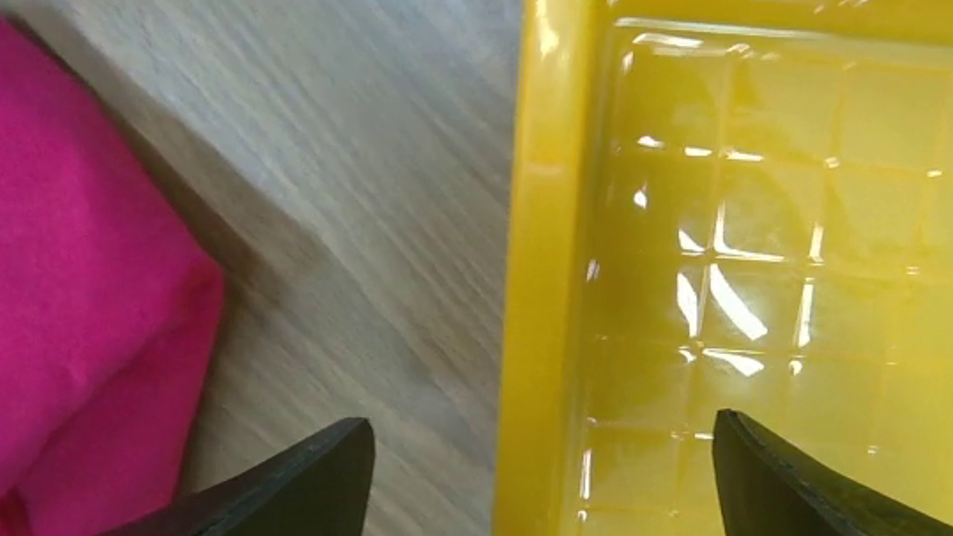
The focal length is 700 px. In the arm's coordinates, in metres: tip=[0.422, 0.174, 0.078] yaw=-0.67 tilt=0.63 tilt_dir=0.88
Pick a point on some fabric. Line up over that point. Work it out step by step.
Fabric: at (108, 290)
Where the gripper would land: (541, 429)
Gap right in the image ≈ -0.090 m
Gap up in the image ≈ 0.030 m
Image right, in the arm's axes = (cos(yaw), sin(yaw)) = (cos(-0.67), sin(-0.67)) = (0.784, -0.621)
Image up, in the arm's axes = (-sin(yaw), cos(yaw)) = (0.621, 0.784)
Move = gap right * image right + gap up * image up = -0.090 * (0.784, -0.621) + 0.030 * (0.621, 0.784) = (-0.052, 0.079) m
New position = tip + move = (0.422, 0.174) + (-0.052, 0.079) = (0.370, 0.253) m
Length of the move = sqrt((-0.052)^2 + 0.079^2) = 0.095 m
Lined up already (within 0.02 m)? 0.095 >= 0.02, so no
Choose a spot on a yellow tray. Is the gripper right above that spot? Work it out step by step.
Yellow tray: at (819, 202)
Where the gripper would land: (541, 429)
Gap right in the image ≈ 0.073 m
Gap up in the image ≈ 0.044 m
Image right, in the arm's axes = (cos(yaw), sin(yaw)) = (cos(-0.67), sin(-0.67)) = (0.784, -0.621)
Image up, in the arm's axes = (-sin(yaw), cos(yaw)) = (0.621, 0.784)
Move = gap right * image right + gap up * image up = 0.073 * (0.784, -0.621) + 0.044 * (0.621, 0.784) = (0.085, -0.011) m
New position = tip + move = (0.422, 0.174) + (0.085, -0.011) = (0.507, 0.163) m
Length of the move = sqrt(0.085^2 + (-0.011)^2) = 0.086 m
Lined up (within 0.02 m)? 0.086 >= 0.02, so no
